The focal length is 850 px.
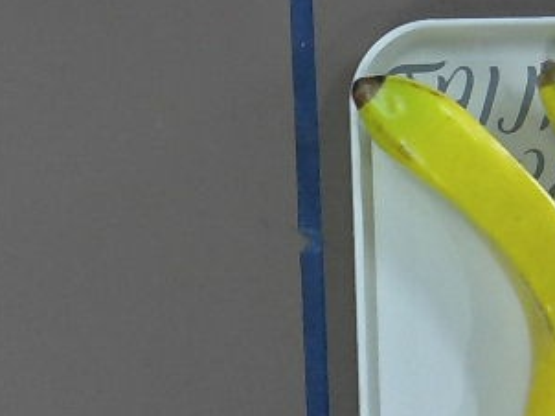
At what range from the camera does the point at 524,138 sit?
38.4 centimetres

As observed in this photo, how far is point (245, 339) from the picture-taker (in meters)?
0.375

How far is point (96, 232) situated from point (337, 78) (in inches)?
4.83

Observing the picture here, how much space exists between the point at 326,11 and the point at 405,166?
7.6cm

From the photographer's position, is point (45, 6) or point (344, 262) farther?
point (344, 262)

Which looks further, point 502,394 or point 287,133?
point 502,394

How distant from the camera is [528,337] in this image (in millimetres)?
393

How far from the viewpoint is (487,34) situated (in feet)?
1.220

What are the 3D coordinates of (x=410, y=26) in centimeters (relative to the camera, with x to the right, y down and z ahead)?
(5.5, -7.6, 36.0)

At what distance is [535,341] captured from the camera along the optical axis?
0.390 meters

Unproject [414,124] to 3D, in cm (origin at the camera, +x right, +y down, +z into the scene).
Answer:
(5.3, -3.3, 33.8)

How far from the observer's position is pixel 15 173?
353 mm

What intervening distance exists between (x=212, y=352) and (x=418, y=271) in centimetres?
9.6

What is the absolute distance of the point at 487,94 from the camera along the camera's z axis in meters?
0.379

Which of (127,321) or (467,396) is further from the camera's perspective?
(467,396)

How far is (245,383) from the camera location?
1.235ft

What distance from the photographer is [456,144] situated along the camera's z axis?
340 millimetres

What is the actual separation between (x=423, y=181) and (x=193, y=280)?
4.26 inches

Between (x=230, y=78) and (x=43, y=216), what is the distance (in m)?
0.099

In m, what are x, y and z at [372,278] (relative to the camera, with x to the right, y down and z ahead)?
(0.040, 0.030, 0.376)

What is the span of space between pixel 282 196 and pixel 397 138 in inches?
2.32
